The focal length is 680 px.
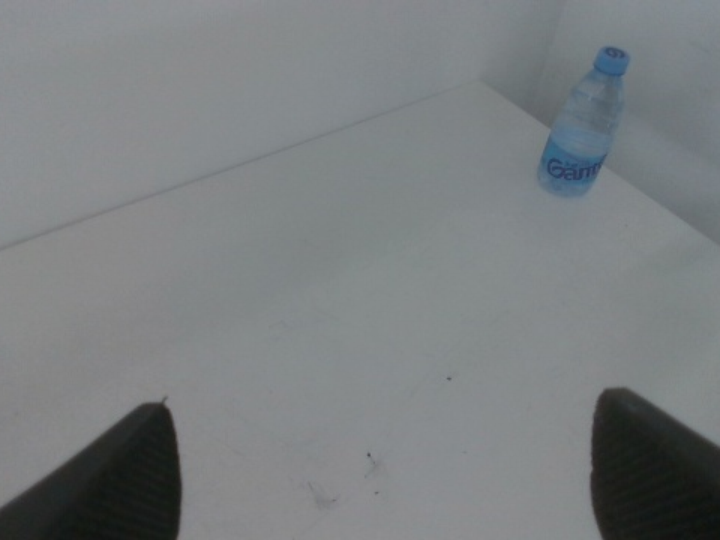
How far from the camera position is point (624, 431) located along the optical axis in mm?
105

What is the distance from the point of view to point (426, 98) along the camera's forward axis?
2.898ft

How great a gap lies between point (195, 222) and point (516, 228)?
0.335 meters

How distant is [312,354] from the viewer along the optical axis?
59.3 centimetres

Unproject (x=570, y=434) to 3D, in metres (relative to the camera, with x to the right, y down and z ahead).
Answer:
(0.172, 0.134, 0.554)

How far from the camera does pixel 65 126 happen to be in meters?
0.603

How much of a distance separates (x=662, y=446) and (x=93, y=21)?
575mm

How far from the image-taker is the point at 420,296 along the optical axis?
25.37 inches

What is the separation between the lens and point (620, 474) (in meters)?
0.107

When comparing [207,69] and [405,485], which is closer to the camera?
[405,485]

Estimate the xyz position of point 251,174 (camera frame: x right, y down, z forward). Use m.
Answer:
(-0.121, -0.106, 0.757)

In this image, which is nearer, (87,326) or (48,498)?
(48,498)

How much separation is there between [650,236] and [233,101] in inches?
18.15

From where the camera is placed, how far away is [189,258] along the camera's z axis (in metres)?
0.663

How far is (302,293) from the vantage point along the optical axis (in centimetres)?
64.2

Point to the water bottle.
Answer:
(585, 128)

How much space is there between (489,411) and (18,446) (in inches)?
14.46

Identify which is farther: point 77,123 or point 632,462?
point 77,123
